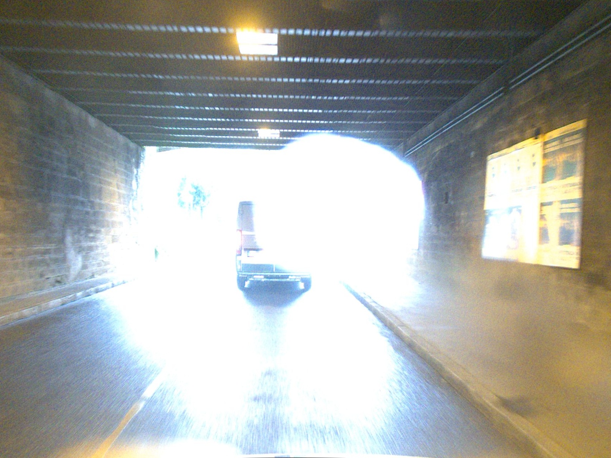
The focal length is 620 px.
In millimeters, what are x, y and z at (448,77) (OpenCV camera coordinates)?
(2900, -2938, 12584)

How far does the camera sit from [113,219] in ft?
58.1

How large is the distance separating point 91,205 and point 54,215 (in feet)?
8.82

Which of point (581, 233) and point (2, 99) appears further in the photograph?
point (2, 99)

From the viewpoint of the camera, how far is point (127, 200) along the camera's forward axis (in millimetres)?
19539

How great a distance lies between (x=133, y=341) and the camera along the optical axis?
8.49 meters

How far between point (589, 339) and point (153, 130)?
15.4m

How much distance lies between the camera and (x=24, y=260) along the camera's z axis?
454 inches

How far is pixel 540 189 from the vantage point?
907 cm

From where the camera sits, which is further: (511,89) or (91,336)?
(511,89)

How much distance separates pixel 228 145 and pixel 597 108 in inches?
655

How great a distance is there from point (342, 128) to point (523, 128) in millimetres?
8937

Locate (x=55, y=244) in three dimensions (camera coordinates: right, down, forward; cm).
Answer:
(-539, 32, 1320)

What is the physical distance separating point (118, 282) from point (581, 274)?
11.4 metres

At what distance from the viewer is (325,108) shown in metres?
15.4

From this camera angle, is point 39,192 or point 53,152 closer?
point 39,192

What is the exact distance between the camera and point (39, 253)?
1229 centimetres

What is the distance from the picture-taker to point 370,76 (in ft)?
40.9

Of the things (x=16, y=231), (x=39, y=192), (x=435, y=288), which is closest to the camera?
(x=16, y=231)

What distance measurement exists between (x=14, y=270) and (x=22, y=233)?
78 centimetres

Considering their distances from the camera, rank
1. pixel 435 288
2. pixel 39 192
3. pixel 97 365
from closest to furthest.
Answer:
pixel 97 365
pixel 39 192
pixel 435 288

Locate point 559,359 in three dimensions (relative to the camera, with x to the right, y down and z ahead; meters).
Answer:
(2.77, 1.36, 6.80)

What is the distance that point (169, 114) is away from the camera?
16.8 m
